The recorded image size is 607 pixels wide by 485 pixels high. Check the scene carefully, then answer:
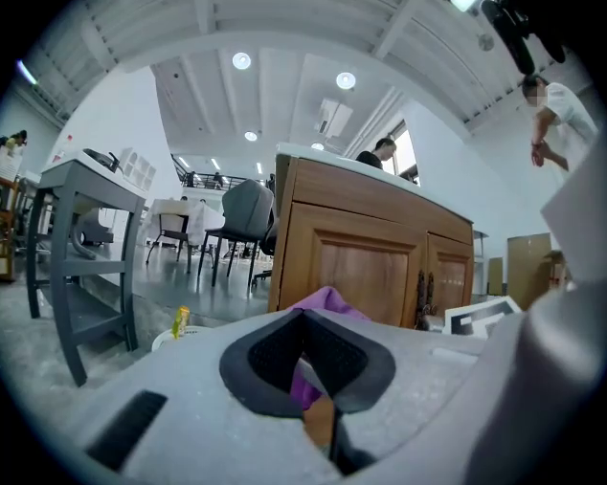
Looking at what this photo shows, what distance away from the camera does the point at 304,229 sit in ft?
0.67

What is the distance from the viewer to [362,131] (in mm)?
4082

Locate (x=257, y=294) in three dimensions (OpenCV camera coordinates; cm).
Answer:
(-33.5, 37.6, 99.1)

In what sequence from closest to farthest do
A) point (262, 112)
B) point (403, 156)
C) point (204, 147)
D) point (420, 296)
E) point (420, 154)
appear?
point (420, 296)
point (420, 154)
point (403, 156)
point (262, 112)
point (204, 147)

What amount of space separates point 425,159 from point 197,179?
27.968 feet

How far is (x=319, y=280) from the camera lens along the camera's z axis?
0.20 metres

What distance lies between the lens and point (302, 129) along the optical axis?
17.164ft

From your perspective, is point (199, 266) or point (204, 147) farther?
point (204, 147)

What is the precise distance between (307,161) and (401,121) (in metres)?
5.53

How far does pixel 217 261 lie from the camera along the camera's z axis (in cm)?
95.2

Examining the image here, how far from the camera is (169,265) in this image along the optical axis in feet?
4.10

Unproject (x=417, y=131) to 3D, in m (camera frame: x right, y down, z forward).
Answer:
(2.691, -2.589, 2.327)

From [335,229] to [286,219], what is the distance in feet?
0.24

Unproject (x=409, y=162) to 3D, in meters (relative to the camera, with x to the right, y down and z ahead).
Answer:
(2.827, -2.132, 3.040)

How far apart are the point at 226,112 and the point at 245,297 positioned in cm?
716.8

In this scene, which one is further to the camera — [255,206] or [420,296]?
[255,206]

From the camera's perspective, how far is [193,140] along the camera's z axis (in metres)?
4.82

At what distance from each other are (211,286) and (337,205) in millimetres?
1094

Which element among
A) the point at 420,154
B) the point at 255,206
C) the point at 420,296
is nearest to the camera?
the point at 420,296

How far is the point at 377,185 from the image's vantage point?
233 millimetres

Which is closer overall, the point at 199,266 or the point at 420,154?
the point at 199,266

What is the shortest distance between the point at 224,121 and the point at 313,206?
7599 mm

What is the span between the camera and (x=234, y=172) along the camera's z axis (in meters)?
6.78
